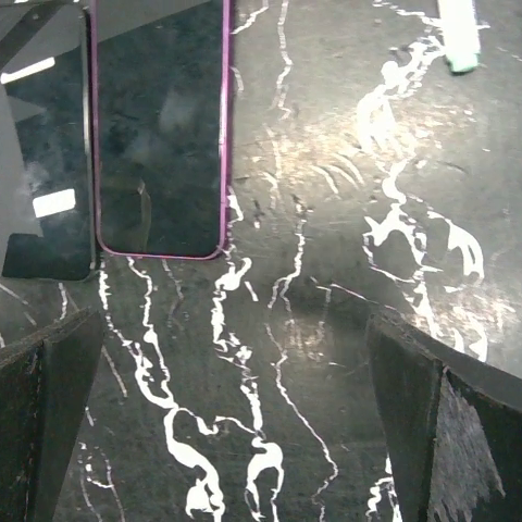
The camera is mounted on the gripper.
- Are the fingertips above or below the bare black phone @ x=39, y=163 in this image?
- Below
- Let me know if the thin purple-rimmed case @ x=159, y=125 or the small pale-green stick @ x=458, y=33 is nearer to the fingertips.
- The thin purple-rimmed case
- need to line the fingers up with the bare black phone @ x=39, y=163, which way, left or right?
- Left
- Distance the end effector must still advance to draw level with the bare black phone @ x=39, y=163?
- 5.0 inches
